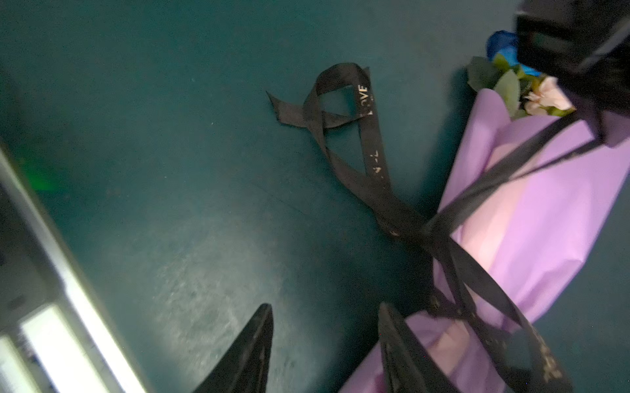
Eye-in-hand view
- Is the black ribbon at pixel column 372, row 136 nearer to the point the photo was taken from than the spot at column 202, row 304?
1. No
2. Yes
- 1
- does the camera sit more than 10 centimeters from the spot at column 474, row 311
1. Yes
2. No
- 1
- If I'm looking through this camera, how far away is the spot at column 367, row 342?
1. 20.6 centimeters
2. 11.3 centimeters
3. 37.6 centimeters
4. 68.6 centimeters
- 1
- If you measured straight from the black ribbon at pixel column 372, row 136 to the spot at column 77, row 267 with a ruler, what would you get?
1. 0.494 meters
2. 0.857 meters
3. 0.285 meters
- 3
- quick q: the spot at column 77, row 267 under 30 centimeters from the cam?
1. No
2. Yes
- 2
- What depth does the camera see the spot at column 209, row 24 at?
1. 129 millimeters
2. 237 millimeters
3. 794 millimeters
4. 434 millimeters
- 2
